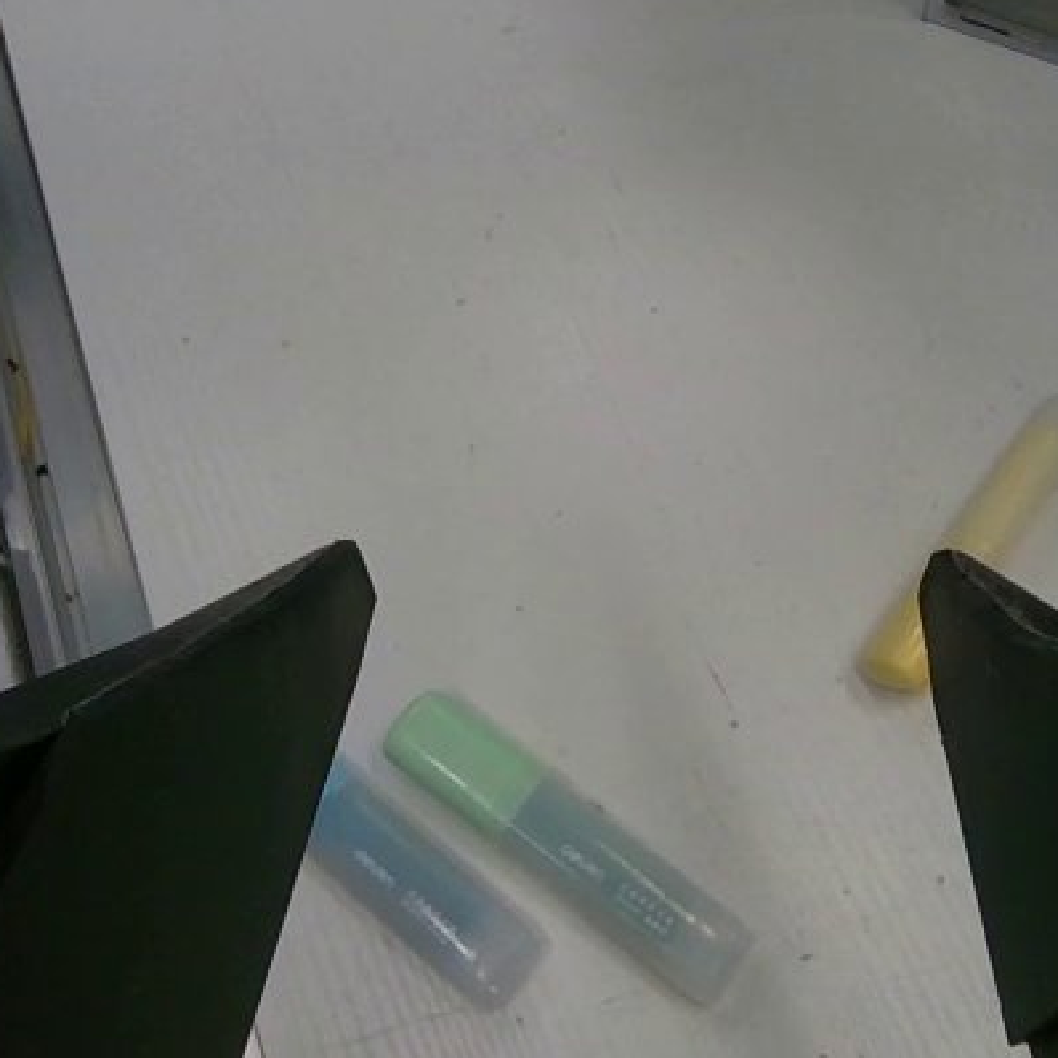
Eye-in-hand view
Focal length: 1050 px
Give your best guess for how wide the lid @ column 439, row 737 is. 2.5cm
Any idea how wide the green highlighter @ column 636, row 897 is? 2.4cm
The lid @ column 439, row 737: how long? 4.5cm
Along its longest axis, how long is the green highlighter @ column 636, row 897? 12.0cm
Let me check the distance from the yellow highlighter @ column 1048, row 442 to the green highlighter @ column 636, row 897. 19.4cm
